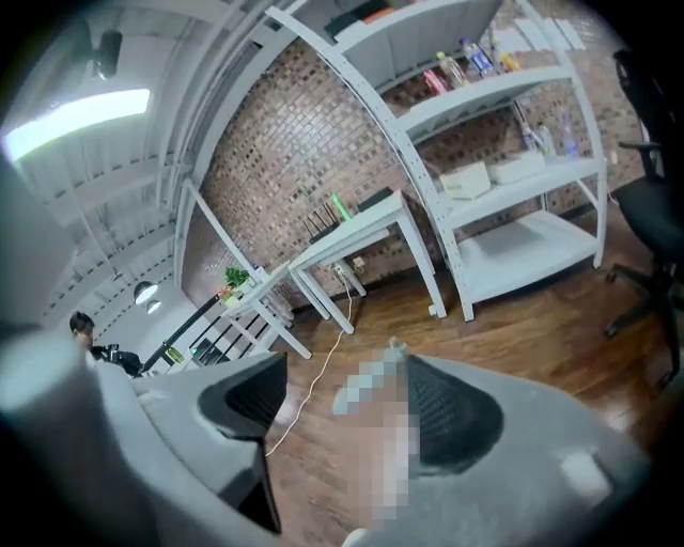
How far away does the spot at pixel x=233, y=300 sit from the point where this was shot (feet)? I'd say 4.0 feet.
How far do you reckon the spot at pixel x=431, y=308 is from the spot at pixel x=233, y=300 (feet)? ~5.0 feet
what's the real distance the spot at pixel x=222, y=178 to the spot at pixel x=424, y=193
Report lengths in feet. Looks like 6.9 feet.
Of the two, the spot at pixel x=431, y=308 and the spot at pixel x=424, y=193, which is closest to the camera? The spot at pixel x=424, y=193 sits closer.
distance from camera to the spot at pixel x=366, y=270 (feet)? Somewhere near 5.1 feet.
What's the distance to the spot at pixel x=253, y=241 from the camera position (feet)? Somewhere near 6.1 feet.
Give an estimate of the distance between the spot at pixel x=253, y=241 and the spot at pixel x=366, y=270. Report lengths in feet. It comes to 4.6 feet.
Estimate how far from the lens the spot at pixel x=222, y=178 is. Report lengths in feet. Looks like 4.8 feet.
